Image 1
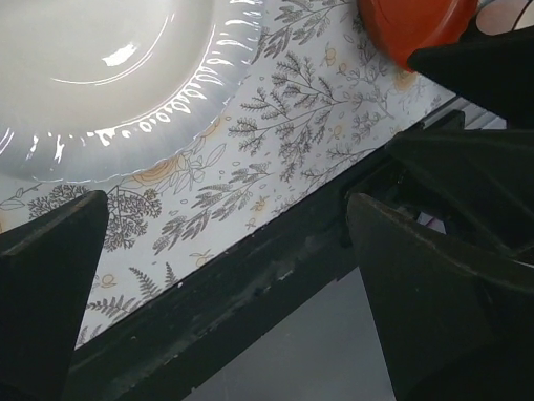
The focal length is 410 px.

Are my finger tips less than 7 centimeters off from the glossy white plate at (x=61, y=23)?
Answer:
no
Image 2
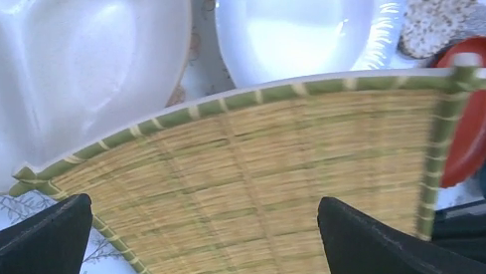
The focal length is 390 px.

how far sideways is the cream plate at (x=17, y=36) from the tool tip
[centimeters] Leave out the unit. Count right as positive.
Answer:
-10
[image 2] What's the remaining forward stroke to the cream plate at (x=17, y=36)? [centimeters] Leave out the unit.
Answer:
11
